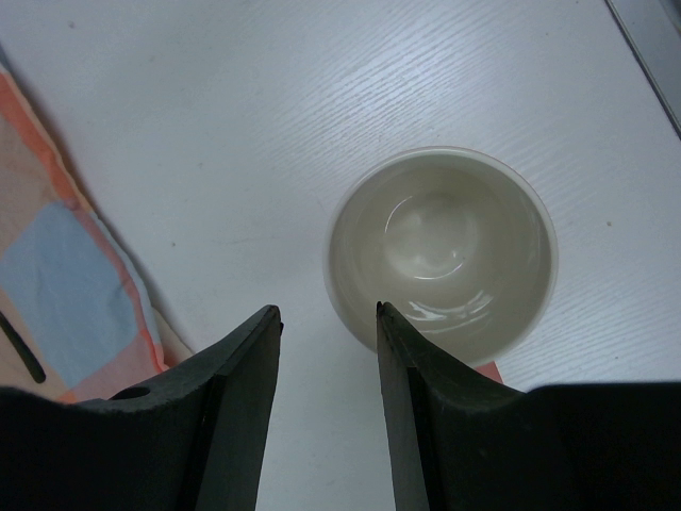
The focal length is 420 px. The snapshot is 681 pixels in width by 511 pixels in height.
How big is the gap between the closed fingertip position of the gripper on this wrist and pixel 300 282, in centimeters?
11.8

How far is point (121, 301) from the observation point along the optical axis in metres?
0.266

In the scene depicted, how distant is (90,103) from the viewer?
0.268m

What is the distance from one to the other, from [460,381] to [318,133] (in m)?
0.199

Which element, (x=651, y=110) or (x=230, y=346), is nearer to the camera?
(x=230, y=346)

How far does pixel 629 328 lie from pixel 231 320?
0.240 meters

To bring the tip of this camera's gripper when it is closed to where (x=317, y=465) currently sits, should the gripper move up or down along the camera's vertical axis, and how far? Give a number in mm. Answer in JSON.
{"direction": "down", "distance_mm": 121}

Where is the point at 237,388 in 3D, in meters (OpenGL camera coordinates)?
(-0.022, -0.027, -0.086)

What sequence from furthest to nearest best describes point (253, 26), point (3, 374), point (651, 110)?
1. point (3, 374)
2. point (253, 26)
3. point (651, 110)

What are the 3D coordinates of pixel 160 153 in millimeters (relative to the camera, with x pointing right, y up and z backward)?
(-116, 67, -266)

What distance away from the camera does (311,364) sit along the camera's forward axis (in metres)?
0.273

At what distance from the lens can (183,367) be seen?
90 mm

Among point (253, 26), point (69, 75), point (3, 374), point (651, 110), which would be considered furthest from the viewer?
point (3, 374)

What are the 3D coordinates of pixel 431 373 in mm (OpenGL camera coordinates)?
(18, -23, -84)

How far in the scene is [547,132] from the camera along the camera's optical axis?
9.02 inches

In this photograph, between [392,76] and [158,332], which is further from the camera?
[158,332]

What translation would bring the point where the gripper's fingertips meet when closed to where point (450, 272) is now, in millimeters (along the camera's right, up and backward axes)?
(66, 12, -86)

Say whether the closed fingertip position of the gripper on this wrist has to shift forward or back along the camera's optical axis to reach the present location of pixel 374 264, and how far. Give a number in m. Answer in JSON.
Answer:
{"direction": "forward", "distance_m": 0.077}

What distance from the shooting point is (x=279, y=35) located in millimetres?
243

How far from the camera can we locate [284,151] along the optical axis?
253mm

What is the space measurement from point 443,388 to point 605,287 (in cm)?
20.9

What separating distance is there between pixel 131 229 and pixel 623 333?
1.017 ft

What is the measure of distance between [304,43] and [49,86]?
0.564 feet

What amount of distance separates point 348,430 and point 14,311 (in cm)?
24.5

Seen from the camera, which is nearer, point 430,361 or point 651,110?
point 430,361

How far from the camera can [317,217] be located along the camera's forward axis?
0.257 m

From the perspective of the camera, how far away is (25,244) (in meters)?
0.273
